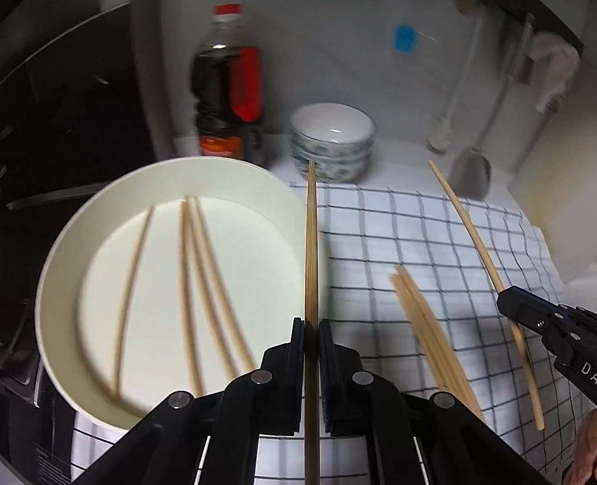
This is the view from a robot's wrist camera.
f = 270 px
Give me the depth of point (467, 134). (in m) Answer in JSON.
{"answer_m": 0.395}
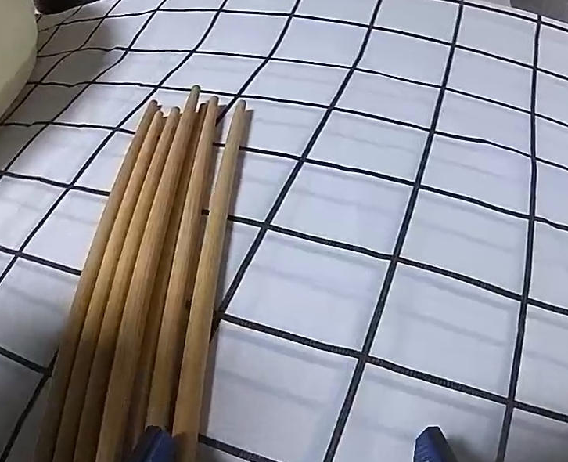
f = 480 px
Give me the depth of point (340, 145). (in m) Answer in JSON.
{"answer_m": 0.202}
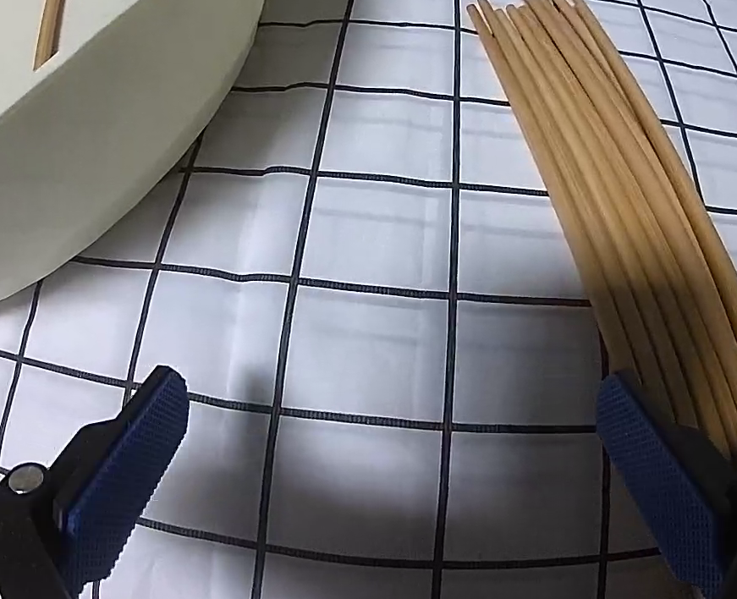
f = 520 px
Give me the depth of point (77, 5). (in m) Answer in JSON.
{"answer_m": 0.179}
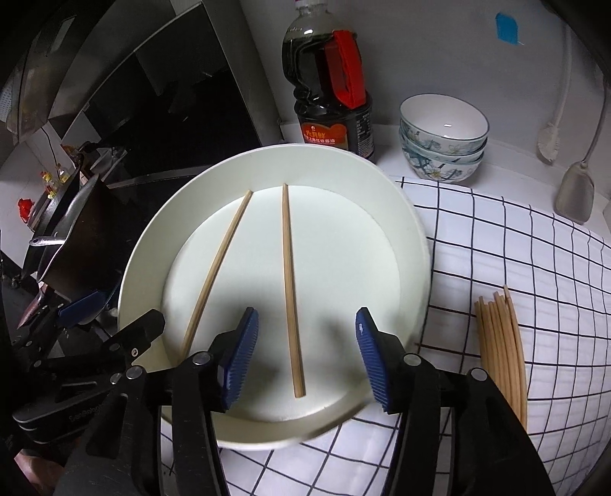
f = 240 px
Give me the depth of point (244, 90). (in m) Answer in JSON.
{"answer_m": 0.259}
